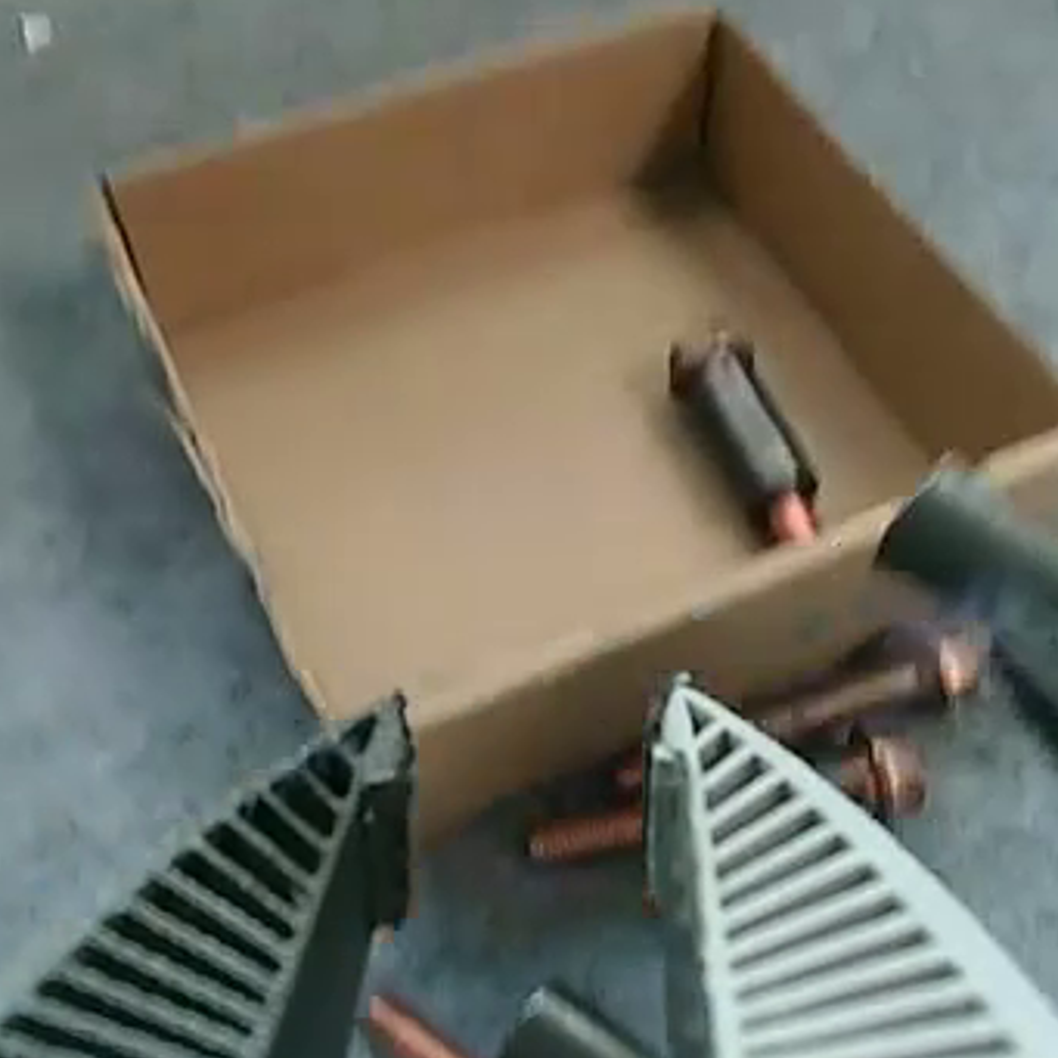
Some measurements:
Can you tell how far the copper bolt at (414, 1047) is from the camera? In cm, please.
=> Somewhere near 24.3 centimeters.
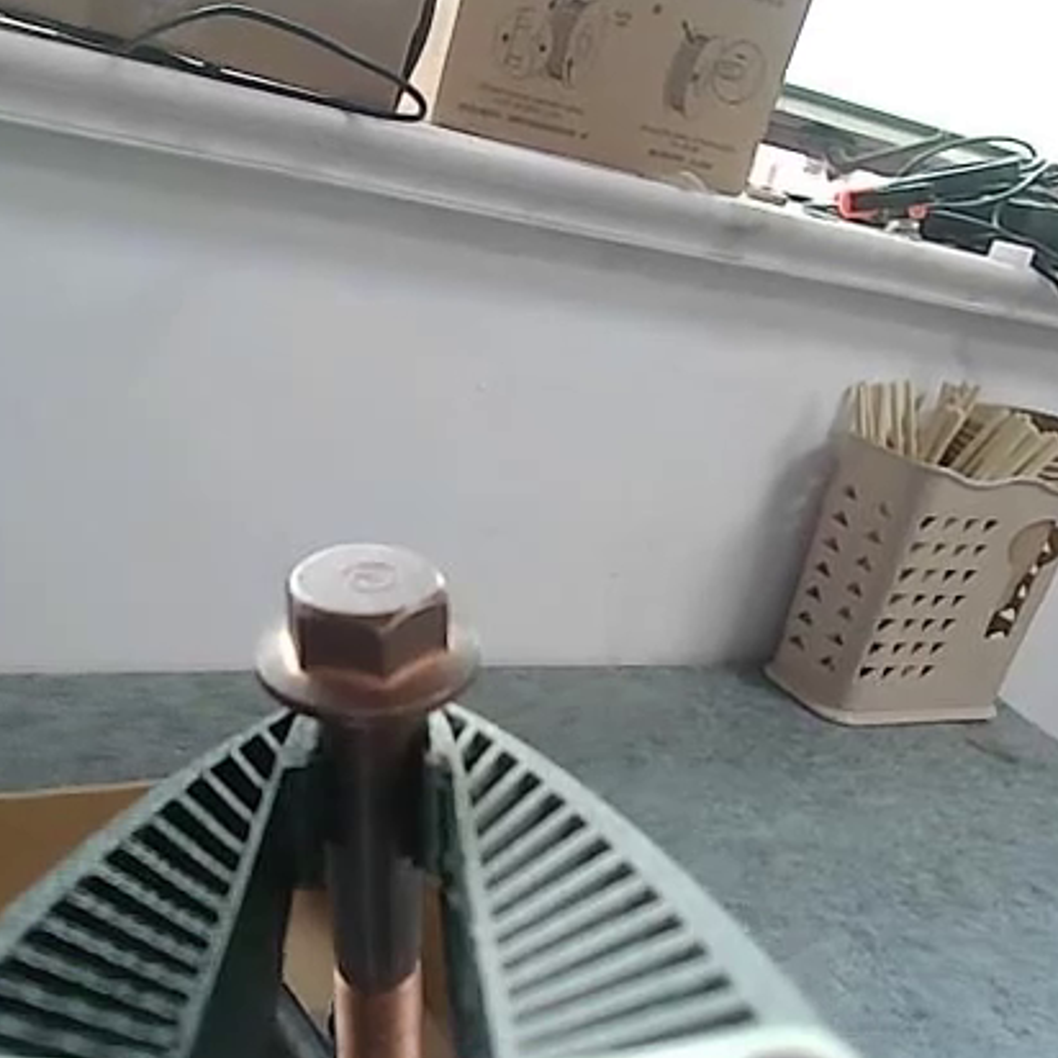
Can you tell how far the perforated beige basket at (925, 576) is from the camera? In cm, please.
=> Somewhere near 64.9 centimeters.
